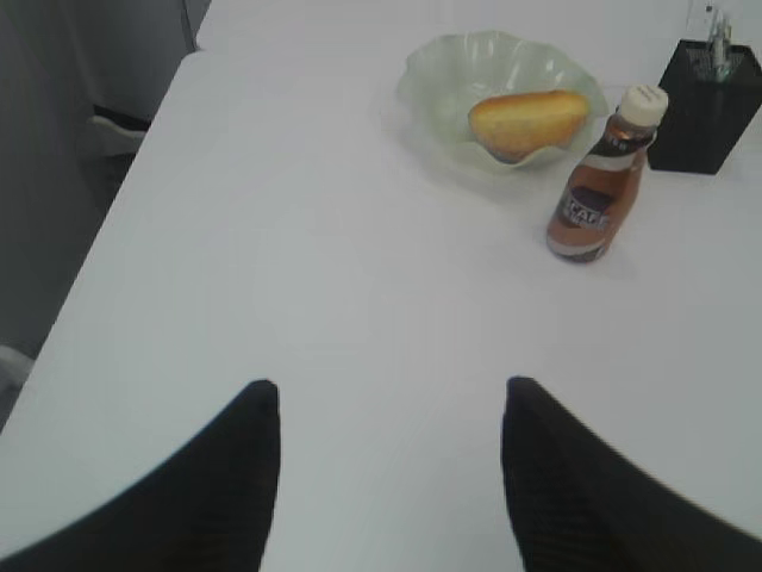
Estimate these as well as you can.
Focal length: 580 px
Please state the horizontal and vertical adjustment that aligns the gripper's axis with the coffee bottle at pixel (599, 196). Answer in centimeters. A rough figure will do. 17 centimeters right; 5 centimeters down
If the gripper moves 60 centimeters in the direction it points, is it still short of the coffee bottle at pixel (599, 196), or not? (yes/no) No
